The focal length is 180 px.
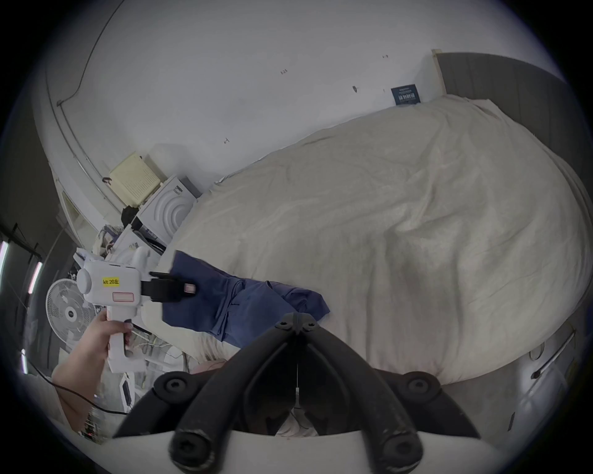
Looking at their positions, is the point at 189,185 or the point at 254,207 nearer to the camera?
the point at 254,207

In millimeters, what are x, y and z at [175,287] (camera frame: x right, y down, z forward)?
(-219, 90, 260)

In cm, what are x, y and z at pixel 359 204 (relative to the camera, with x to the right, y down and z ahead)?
(14.4, -7.6, 37.9)

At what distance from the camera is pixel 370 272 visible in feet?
0.892

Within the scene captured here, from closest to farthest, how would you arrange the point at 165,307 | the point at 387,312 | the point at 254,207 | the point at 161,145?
the point at 387,312
the point at 165,307
the point at 254,207
the point at 161,145

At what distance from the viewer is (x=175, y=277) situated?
0.279m

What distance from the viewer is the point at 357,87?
757 mm

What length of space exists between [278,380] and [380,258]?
26.2cm

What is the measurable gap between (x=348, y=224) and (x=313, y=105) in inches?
38.10

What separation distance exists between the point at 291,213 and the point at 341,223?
16.6 cm

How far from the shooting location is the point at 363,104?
83.0cm

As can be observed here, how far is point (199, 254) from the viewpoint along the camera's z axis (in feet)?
2.098

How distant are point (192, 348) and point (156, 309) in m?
0.410

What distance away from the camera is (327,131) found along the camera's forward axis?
0.839 m

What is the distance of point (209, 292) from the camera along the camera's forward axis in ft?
1.039

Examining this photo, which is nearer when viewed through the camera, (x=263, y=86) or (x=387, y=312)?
(x=387, y=312)

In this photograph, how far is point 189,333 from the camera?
413mm

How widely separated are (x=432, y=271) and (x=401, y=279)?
53 millimetres

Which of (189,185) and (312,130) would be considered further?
(189,185)

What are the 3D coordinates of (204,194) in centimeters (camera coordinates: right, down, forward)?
(-76.2, -35.6, 130.7)

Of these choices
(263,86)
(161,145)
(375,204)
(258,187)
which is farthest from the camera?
(161,145)

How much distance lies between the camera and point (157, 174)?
142.7 cm

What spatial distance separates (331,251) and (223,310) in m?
0.251
